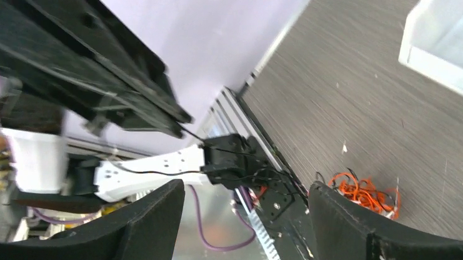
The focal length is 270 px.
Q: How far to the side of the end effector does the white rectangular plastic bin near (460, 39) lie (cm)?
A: Probably 28.5 centimeters to the right.
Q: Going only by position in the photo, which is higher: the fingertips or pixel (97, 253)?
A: In the photo, the fingertips appear higher than pixel (97, 253).
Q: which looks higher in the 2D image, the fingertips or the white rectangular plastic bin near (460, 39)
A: In the 2D image, the white rectangular plastic bin near (460, 39) appears higher than the fingertips.
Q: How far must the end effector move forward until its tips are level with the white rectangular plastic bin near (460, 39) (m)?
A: The white rectangular plastic bin near (460, 39) is 0.263 meters ahead.
